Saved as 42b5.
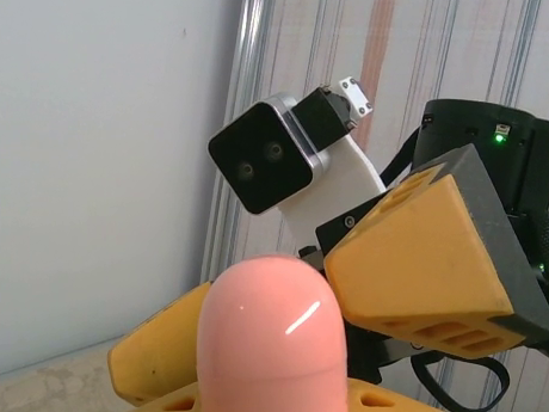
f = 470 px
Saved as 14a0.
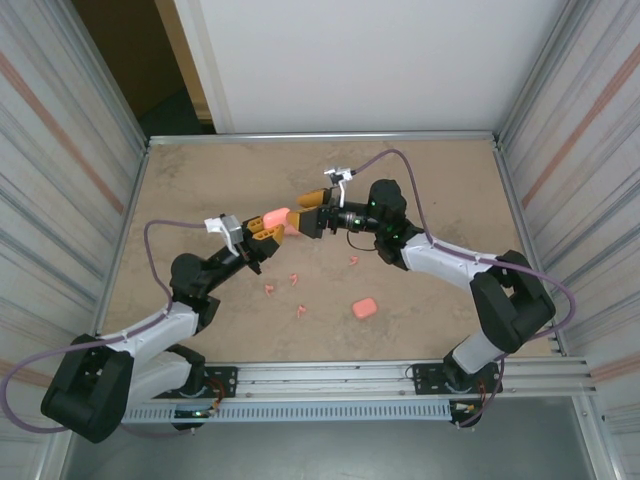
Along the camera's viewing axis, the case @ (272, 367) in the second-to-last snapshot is 5.6 centimetres out.
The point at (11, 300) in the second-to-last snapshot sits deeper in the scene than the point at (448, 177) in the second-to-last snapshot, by 55.8 centimetres.
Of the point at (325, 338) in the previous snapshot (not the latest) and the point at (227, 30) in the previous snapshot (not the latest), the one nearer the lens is the point at (325, 338) in the previous snapshot (not the latest).
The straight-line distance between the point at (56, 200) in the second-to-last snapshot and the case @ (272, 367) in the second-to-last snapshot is 72.2 centimetres.
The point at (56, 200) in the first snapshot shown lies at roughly 69.9 centimetres from the camera.
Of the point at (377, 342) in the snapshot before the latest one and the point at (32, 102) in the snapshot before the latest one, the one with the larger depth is the point at (32, 102) in the snapshot before the latest one.
